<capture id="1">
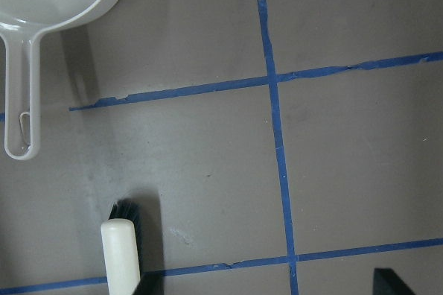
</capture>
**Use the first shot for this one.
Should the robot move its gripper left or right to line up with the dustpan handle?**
left

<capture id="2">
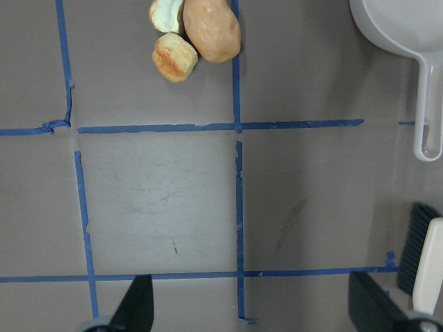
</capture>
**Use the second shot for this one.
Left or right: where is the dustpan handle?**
right

